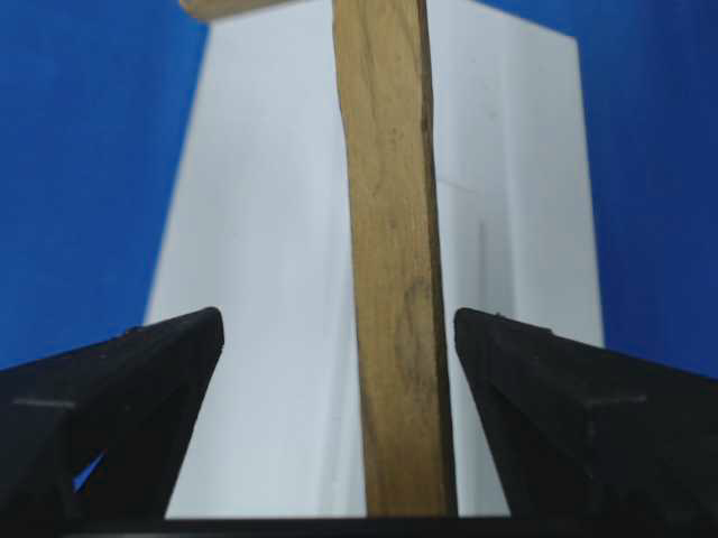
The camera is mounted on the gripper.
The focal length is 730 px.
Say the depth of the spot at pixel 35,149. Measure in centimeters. Looks like 29.6 centimeters.
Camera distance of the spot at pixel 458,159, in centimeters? Roughly 36.6 centimeters from the viewpoint.
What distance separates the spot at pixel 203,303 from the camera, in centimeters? I'd say 29.4 centimeters.
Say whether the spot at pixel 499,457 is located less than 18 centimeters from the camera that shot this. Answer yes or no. Yes
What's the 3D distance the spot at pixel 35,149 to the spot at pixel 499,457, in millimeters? It comes to 242 millimeters.
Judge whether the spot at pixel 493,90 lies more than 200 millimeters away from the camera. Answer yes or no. Yes
